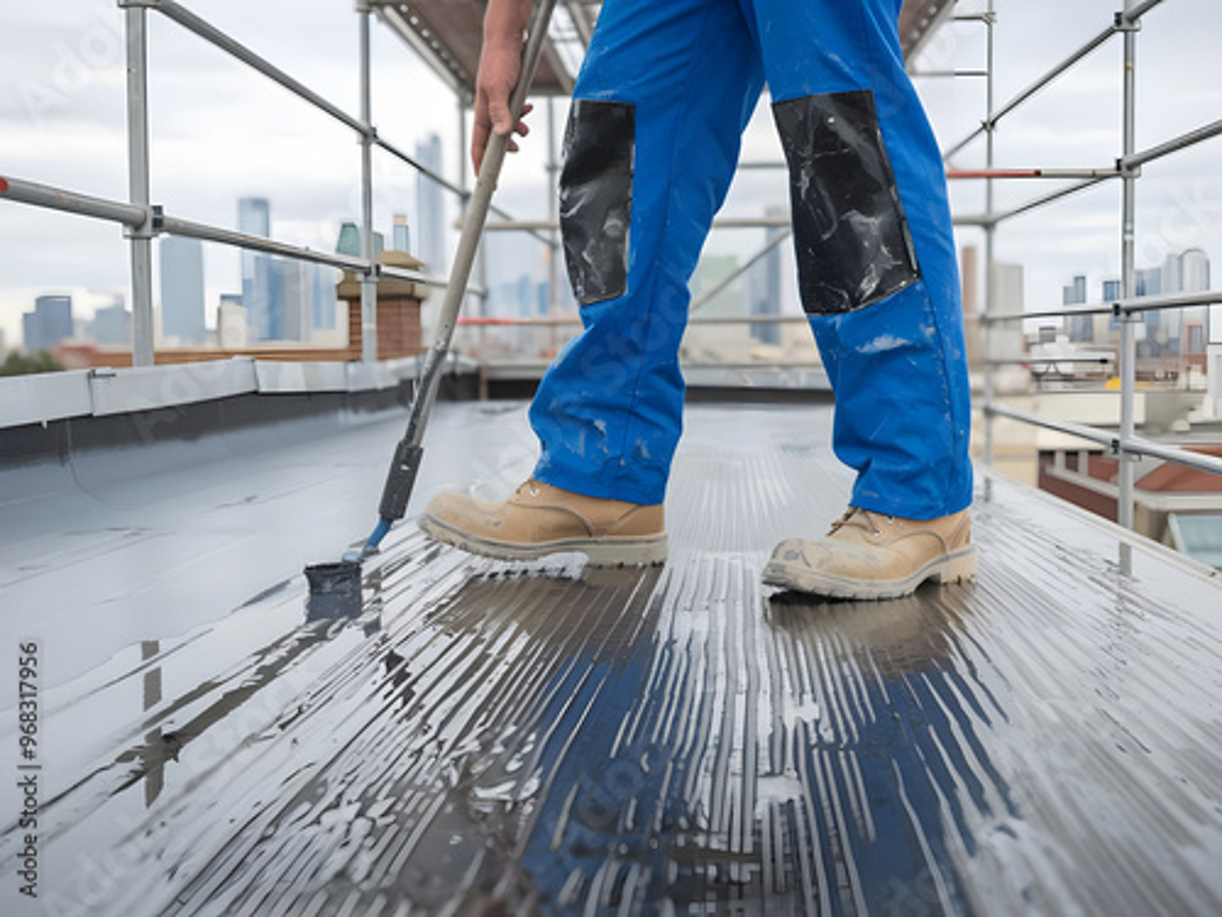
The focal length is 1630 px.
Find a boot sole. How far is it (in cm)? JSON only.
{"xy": [546, 548], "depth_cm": 197.0}
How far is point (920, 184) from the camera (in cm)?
183.6
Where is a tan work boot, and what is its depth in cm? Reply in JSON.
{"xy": [551, 526], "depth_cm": 197.0}
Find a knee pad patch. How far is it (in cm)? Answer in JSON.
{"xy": [844, 204], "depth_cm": 183.4}
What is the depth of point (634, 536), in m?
1.986
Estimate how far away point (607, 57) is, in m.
1.951
